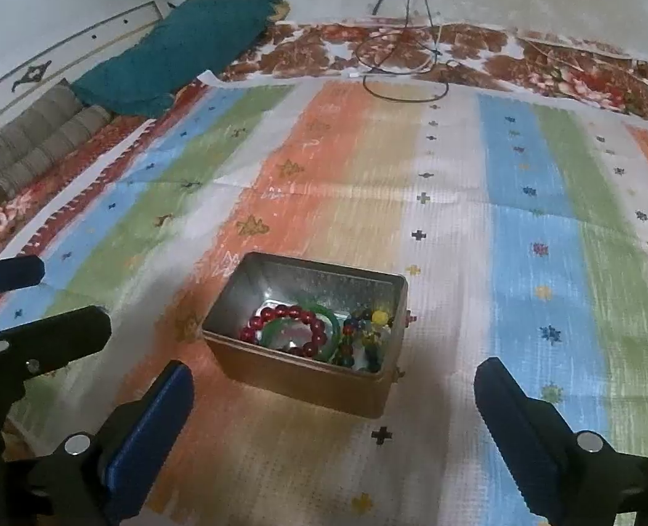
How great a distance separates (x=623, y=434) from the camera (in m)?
0.217

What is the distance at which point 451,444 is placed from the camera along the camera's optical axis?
0.245 meters

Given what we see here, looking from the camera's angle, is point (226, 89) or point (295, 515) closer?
point (295, 515)

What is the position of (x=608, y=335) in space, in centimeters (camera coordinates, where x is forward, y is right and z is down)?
(28.6, 27.3, 7.0)

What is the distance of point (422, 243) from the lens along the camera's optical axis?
0.401m

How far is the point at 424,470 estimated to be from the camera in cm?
23.3

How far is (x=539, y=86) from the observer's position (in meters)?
0.701

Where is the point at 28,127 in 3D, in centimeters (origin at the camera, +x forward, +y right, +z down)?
(65.3, -70.4, -32.0)

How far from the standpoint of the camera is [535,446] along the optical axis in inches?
2.84

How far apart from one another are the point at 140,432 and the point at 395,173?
471 millimetres

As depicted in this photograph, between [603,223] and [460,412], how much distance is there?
33.2 cm

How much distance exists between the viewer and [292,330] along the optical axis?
1.096 feet

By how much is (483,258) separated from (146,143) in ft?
2.114

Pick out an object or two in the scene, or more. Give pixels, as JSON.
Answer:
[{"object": "green bangle", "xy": [305, 331]}]

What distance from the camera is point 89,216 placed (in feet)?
1.699

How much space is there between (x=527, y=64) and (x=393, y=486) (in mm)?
947

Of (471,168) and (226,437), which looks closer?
(226,437)

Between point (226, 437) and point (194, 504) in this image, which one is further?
point (226, 437)
